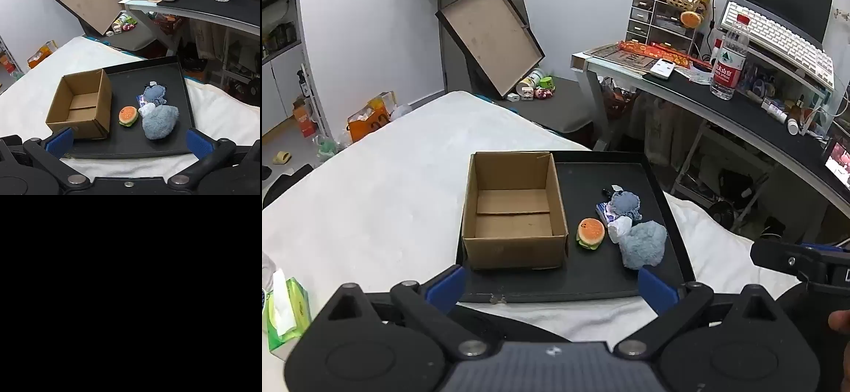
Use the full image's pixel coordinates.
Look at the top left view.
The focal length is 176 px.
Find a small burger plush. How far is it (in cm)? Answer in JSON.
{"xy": [128, 115], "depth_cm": 48.0}
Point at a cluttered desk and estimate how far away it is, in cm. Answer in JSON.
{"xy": [242, 6], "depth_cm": 40.1}
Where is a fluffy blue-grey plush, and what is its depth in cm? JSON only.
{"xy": [159, 122], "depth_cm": 39.4}
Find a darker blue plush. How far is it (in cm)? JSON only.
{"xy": [155, 92], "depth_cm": 50.2}
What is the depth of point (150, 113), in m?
0.423
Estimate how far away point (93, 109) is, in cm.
55.4
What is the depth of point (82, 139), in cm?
48.6
